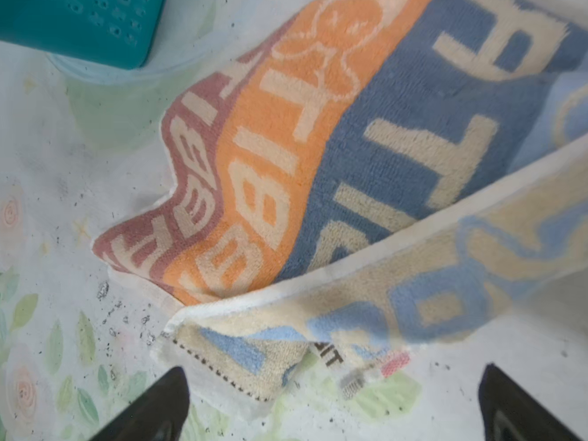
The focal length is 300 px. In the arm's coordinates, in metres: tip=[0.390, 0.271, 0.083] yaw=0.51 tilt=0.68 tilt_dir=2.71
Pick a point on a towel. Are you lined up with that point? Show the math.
Towel: at (428, 151)
Spot straight below the gripper: (374, 336)
Offset right in the image ≈ 0.027 m
Offset up in the image ≈ 0.074 m
Image right, in the arm's axes = (cos(yaw), sin(yaw)) = (cos(0.51), sin(0.51)) = (0.873, 0.488)
Image up, in the arm's axes = (-sin(yaw), cos(yaw)) = (-0.488, 0.873)
Move = offset right × image right + offset up × image up = 0.027 × (0.873, 0.488) + 0.074 × (-0.488, 0.873) = (-0.013, 0.078) m
New position = tip + move = (0.390, 0.271) + (-0.013, 0.078) = (0.377, 0.349) m
Distance to move = √((-0.013)² + 0.078²) = 0.079 m
Lined up (within 0.02 m)? 0.079 ≥ 0.02, so no
